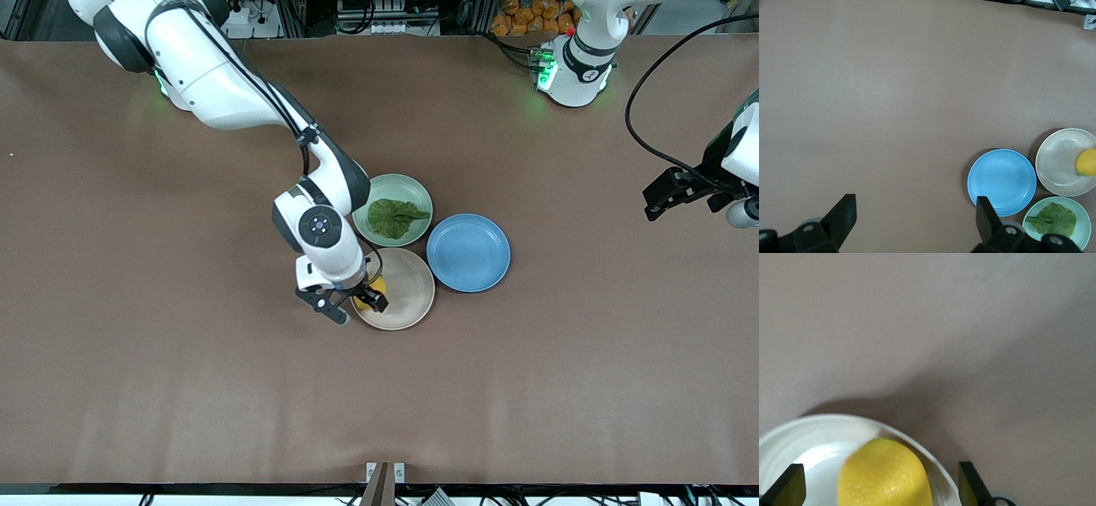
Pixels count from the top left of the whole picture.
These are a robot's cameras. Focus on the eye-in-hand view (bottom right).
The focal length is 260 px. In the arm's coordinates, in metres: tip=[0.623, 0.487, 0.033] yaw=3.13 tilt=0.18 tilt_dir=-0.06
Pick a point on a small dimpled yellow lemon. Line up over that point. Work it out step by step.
Small dimpled yellow lemon: at (883, 485)
Spot straight below the gripper: (883, 465)
Error right in the picture ≈ 0.005 m
Error up in the picture ≈ -0.002 m
Picture right, in the arm's axes = (cos(yaw), sin(yaw)) = (cos(3.13), sin(3.13)) = (-1.000, 0.012)
Picture up, in the arm's axes = (-sin(yaw), cos(yaw)) = (-0.012, -1.000)
Move = error right × picture right + error up × picture up = 0.005 × (-1.000, 0.012) + (-0.002) × (-0.012, -1.000) = (-0.005, 0.002) m
New position = tip + move = (0.623, 0.487) + (-0.005, 0.002) = (0.618, 0.489) m
Distance to move = √((-0.005)² + 0.002²) = 0.005 m
Lined up before the move (within 0.02 m)? 0.005 < 0.02, so yes
